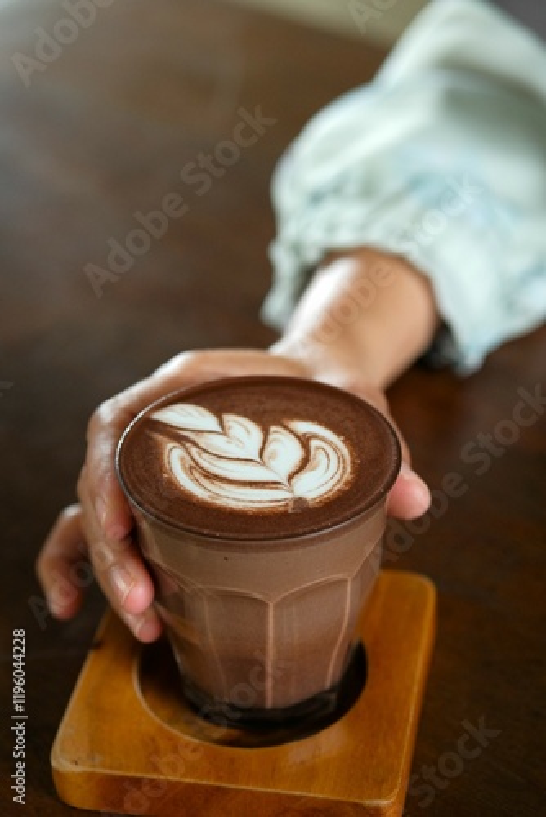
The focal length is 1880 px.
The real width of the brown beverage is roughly 7.8 centimetres.
